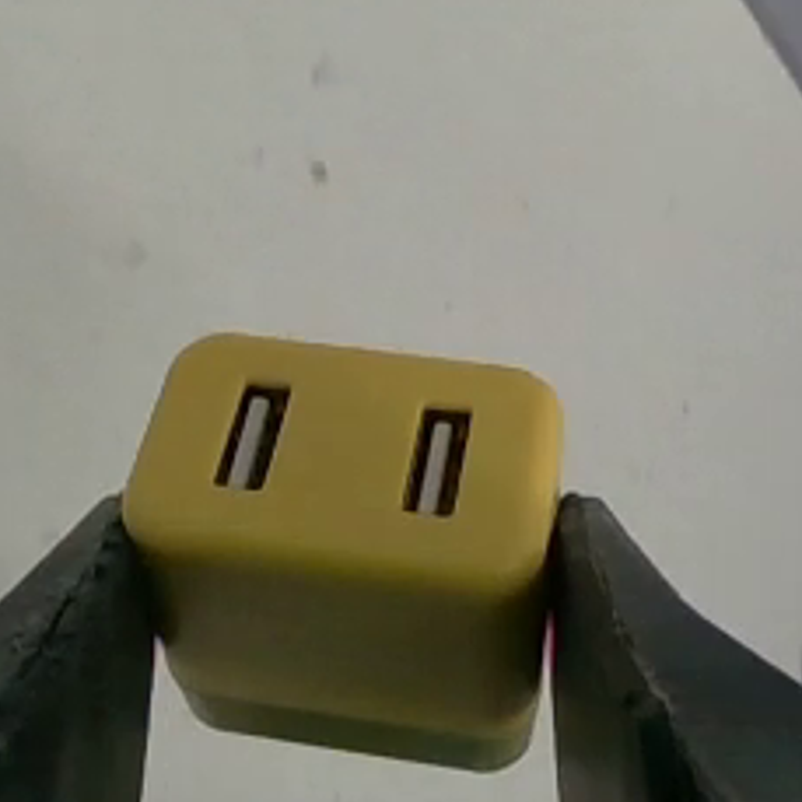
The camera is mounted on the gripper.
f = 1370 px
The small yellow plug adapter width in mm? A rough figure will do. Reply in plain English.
Probably around 38mm.
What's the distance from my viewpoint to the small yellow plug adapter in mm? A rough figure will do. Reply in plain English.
The camera is 124mm from the small yellow plug adapter.
